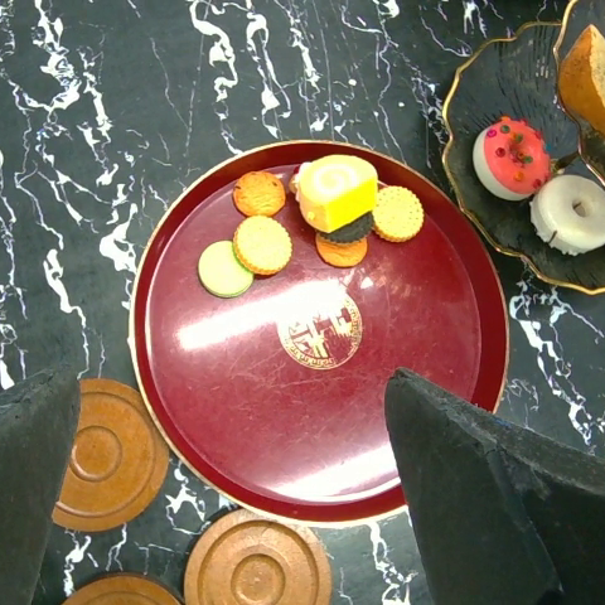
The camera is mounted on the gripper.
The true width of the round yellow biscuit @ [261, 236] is 5 cm.
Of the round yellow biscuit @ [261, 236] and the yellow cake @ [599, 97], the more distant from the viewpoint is the round yellow biscuit.
